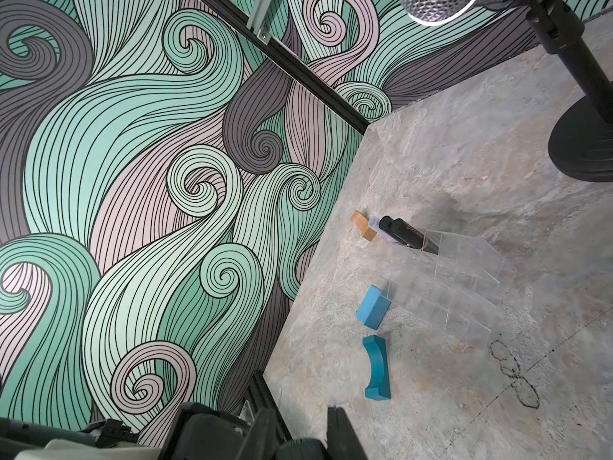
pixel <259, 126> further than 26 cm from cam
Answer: Yes
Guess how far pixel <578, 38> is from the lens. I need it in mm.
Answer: It's 202 mm away.
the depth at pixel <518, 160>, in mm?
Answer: 332 mm, roughly.
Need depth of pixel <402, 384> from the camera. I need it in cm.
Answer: Around 34.5 cm.
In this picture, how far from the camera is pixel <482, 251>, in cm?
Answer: About 32.7 cm.
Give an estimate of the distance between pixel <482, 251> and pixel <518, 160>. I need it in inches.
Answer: My estimate is 4.6 in.
